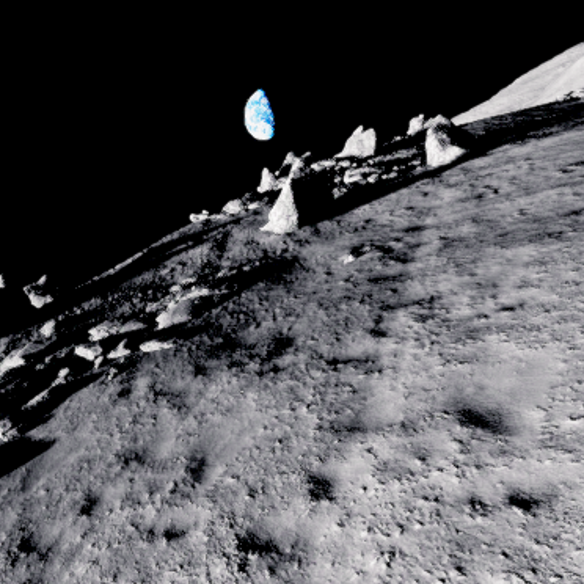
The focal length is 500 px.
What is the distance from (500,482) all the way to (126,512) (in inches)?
204

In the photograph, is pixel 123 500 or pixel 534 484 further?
pixel 123 500

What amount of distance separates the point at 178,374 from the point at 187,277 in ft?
29.5

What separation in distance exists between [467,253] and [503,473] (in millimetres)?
7372

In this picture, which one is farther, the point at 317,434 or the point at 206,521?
the point at 317,434

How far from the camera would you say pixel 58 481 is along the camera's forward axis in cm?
853

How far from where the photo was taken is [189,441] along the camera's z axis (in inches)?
323

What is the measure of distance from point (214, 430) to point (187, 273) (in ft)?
41.7

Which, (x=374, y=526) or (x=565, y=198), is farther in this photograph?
(x=565, y=198)

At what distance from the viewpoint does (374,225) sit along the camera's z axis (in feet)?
59.9

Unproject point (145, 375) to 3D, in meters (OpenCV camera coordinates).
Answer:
(-3.59, 2.07, 11.81)

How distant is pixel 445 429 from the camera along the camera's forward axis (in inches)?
224

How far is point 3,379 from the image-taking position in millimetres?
14676

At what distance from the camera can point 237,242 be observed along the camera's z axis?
22131mm

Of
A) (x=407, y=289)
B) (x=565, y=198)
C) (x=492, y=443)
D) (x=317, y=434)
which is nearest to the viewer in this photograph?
(x=492, y=443)

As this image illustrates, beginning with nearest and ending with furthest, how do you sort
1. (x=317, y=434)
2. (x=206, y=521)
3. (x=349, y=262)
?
(x=206, y=521) → (x=317, y=434) → (x=349, y=262)

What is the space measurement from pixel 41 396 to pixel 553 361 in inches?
454

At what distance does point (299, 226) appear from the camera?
2140 centimetres

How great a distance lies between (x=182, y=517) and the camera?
6227 mm

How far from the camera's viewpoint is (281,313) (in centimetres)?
1292

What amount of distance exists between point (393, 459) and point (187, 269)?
16.4 meters

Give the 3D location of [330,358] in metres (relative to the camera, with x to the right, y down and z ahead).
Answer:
(0.67, 1.25, 9.11)

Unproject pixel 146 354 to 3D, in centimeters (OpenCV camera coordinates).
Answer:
(-397, 171, 1327)
